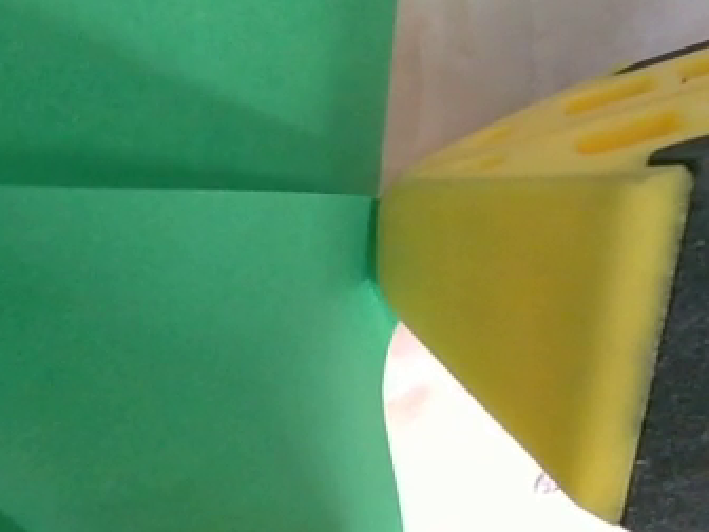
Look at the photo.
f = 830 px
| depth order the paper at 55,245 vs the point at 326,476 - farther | point at 326,476 |
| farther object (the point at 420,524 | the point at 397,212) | point at 420,524 |
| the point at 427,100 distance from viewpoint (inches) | 4 |
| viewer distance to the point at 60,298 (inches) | 3 |
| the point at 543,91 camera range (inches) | 5 |
